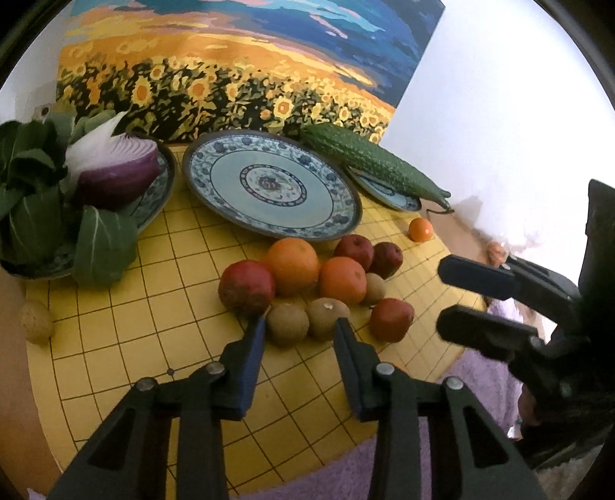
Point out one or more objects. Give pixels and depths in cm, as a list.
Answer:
- red apple (247,287): 11.4 cm
- yellow grid mat (153,308): 10.7 cm
- large patterned plate (272,184): 21.8 cm
- brown kiwis (288,323): 11.8 cm
- small orange (420,230): 26.3 cm
- halved red onion (118,169): 9.2 cm

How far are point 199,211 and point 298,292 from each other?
96 millimetres

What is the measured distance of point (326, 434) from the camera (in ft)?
0.330

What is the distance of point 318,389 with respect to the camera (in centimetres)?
11.8

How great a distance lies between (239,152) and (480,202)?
1.724ft

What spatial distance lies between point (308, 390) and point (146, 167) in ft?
0.522

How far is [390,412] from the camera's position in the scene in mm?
53

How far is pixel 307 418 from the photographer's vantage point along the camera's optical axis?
0.341 ft

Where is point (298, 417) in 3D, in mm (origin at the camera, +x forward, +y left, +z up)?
(103, 4, -88)

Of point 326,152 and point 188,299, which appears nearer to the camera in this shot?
point 188,299

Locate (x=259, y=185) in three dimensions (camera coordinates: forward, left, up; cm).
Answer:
(21.0, 4.4, 6.0)

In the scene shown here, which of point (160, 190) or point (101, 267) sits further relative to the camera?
point (160, 190)

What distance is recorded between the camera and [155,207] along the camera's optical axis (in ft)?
0.426

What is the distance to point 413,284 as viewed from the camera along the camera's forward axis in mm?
221

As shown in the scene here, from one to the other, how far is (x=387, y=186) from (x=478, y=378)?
0.296 m

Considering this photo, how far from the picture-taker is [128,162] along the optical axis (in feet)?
0.317

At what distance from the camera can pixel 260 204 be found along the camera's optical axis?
0.192 meters

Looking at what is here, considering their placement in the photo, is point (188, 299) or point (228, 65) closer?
point (188, 299)
